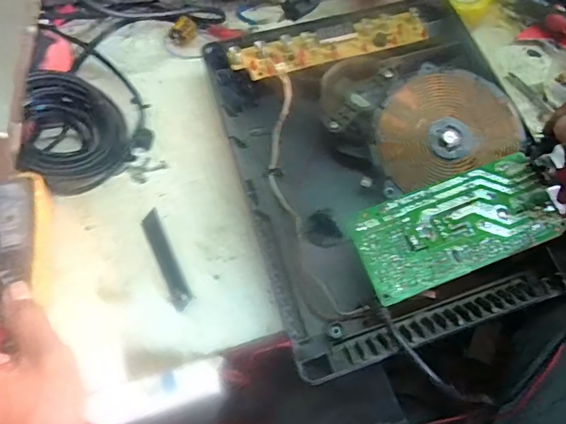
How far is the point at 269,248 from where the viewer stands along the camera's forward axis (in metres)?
0.418

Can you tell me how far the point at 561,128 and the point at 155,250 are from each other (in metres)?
0.350

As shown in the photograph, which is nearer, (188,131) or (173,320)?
(173,320)

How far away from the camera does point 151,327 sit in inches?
16.70

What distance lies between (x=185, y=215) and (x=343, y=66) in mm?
209

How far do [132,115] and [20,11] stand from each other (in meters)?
0.155

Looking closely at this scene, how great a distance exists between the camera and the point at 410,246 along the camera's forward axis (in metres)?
0.386

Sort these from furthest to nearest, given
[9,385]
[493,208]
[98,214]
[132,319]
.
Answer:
[98,214]
[132,319]
[493,208]
[9,385]

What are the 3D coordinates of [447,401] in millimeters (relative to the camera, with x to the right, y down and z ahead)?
(283, 325, 818)

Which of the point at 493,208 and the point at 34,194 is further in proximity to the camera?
the point at 34,194

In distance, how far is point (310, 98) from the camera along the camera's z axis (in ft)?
1.556

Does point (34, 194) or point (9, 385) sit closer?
point (9, 385)

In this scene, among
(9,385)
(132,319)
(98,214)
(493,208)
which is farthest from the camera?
(98,214)

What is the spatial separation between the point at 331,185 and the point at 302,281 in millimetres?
93

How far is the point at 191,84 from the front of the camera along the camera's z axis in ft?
1.754

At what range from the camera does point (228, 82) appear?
485 mm

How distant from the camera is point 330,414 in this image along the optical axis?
544 mm

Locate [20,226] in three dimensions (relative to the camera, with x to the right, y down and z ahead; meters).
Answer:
(-0.208, 0.012, 0.427)

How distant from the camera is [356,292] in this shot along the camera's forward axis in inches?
16.24

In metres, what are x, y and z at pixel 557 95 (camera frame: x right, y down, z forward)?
(0.278, -0.118, 0.464)

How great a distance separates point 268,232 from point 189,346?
0.365 ft

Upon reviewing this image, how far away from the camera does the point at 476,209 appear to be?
1.280ft

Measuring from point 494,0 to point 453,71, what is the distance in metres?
0.164
